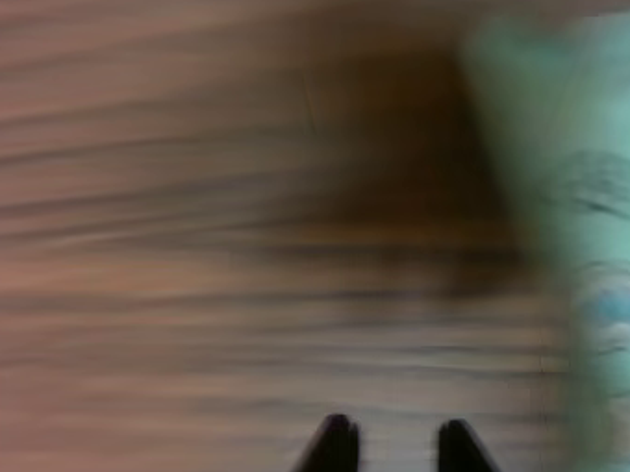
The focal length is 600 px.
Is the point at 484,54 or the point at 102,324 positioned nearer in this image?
the point at 484,54

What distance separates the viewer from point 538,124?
102 mm

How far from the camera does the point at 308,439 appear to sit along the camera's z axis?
0.130 m

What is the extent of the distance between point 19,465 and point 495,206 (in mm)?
119

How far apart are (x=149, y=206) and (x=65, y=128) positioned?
0.020 meters

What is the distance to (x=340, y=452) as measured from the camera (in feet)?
0.263

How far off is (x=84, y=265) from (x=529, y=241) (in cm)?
8.7

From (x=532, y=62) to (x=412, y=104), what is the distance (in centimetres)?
2.2

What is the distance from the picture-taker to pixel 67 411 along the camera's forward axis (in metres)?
0.139

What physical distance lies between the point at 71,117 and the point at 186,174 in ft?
0.076

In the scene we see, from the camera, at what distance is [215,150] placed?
0.378 ft

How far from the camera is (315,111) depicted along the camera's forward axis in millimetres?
109

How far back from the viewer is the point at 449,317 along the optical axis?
116 mm

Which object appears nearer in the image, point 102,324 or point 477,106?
point 477,106

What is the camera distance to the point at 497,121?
0.103 metres

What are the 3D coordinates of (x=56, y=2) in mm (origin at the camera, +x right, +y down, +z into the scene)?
(-44, -41, 113)

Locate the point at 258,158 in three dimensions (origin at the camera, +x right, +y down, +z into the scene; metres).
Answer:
(-0.010, -0.014, 0.114)

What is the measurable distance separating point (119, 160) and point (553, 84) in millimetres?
81

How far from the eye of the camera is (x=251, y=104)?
11.2cm

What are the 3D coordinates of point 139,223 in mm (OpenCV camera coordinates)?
(-33, -3, 123)
